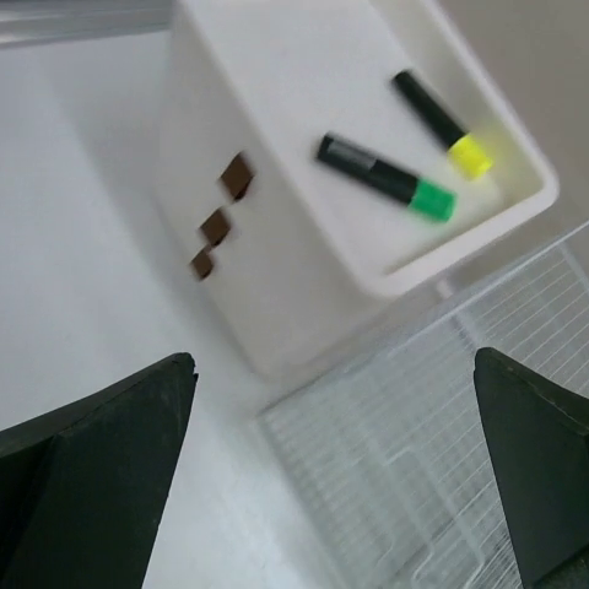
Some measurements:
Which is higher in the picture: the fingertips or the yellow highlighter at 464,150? the yellow highlighter at 464,150
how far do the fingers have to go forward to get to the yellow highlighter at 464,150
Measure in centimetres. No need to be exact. 25 centimetres
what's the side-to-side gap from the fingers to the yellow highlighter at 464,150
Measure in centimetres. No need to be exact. right by 10 centimetres
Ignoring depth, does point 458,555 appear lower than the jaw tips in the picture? yes
